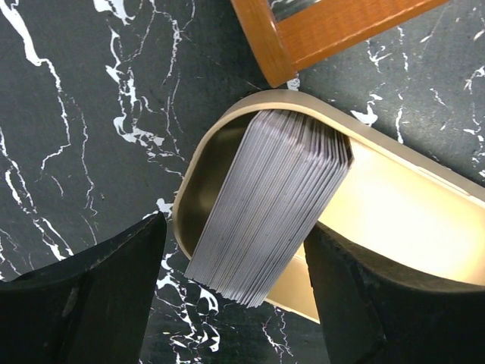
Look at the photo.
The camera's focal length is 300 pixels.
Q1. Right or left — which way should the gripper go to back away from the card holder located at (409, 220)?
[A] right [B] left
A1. [B] left

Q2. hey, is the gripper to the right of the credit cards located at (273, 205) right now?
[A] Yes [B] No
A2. [B] No

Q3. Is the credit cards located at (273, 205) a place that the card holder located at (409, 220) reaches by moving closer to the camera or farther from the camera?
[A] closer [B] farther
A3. [A] closer

